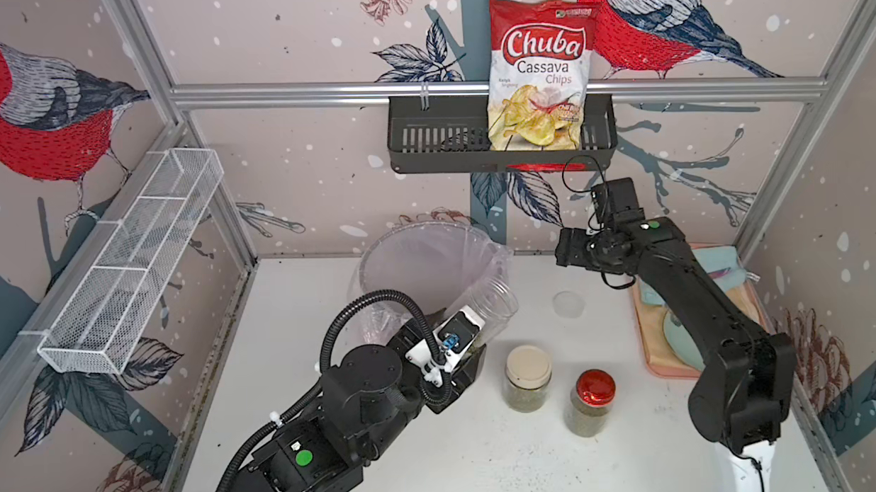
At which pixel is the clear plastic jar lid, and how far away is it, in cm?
(567, 304), 115.4 cm
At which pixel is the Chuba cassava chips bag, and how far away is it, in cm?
(540, 49), 85.8 cm
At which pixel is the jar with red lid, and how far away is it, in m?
(590, 402), 0.849 m
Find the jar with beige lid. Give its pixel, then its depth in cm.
(528, 370), 90.1 cm
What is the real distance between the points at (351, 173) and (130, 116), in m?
0.408
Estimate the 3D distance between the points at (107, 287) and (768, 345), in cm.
88.8
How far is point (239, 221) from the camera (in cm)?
121.0
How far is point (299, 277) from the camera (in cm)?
125.5
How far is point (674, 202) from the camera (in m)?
1.186
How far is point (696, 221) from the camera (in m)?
1.233
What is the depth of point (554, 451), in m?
0.923
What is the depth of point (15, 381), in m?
0.603
